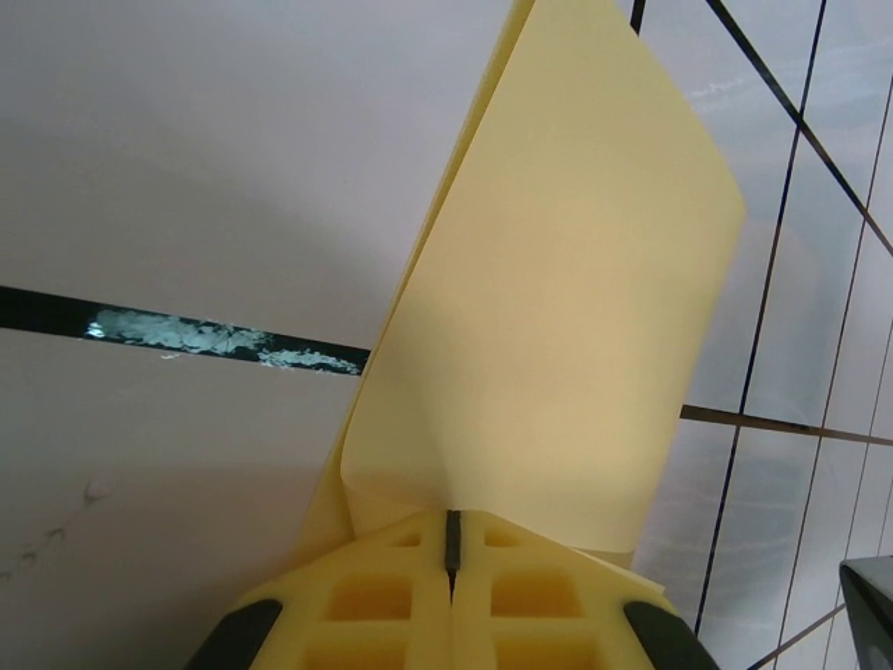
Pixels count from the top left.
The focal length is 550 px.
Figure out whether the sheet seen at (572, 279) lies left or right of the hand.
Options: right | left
right

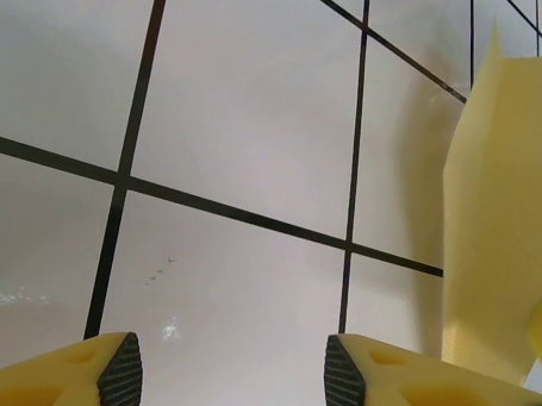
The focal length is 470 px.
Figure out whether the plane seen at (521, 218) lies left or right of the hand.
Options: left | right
right

